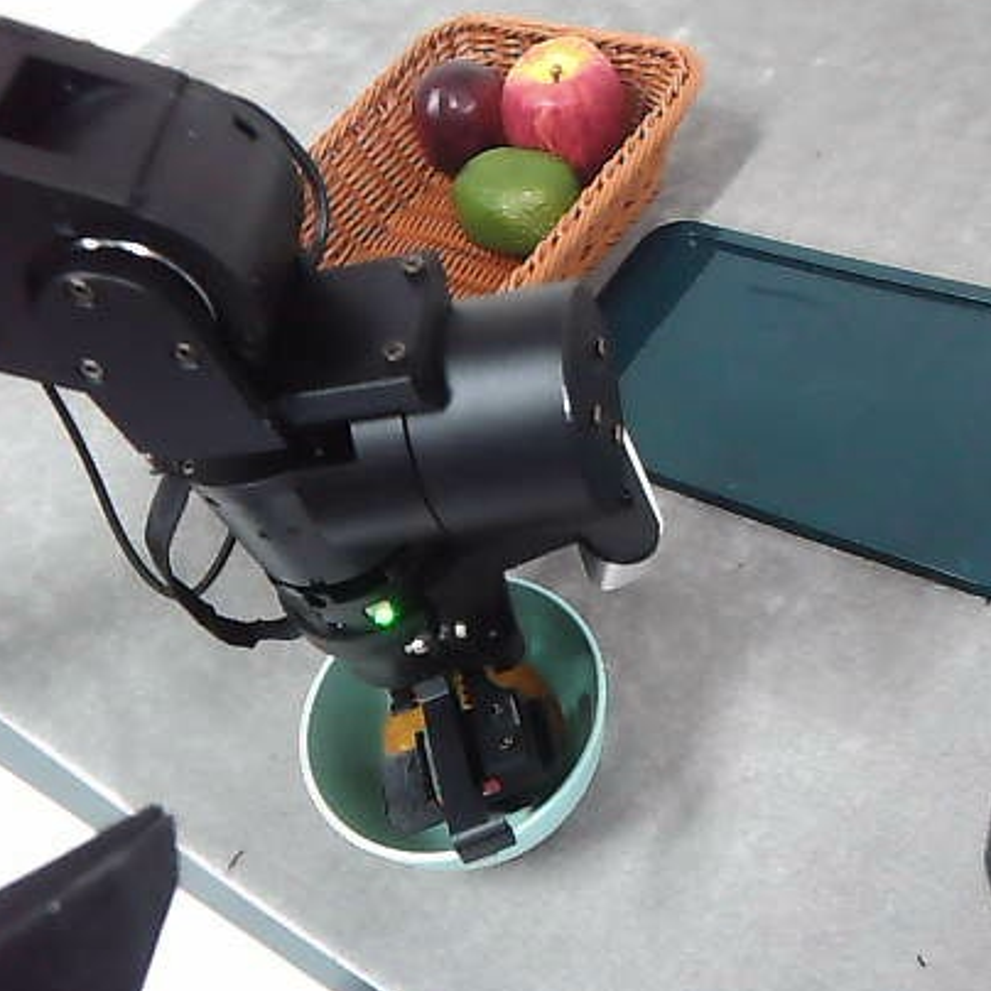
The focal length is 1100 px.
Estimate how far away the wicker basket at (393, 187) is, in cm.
63.0
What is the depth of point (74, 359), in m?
0.24
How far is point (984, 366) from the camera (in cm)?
51.9
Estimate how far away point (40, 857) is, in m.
0.48
